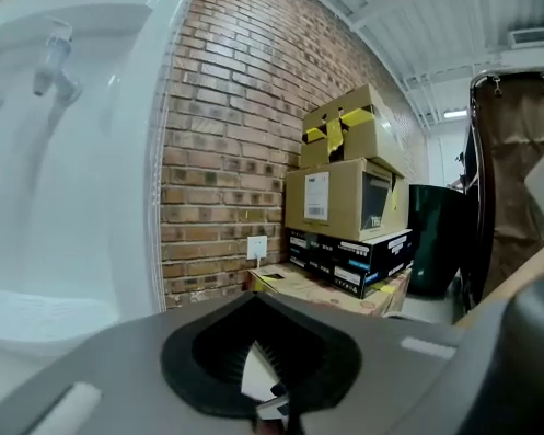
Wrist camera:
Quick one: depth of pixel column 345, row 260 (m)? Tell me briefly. Pixel column 345, row 260 sits 0.479 meters from the camera.
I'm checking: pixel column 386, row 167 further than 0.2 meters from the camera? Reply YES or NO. YES
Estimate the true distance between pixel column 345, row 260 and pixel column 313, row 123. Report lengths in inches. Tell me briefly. The distance from pixel column 345, row 260 to pixel column 313, row 123 is 19.0 inches.
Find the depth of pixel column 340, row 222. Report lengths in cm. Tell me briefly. Pixel column 340, row 222 is at a depth of 47.1 centimeters.
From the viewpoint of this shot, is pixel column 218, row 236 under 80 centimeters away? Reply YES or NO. YES
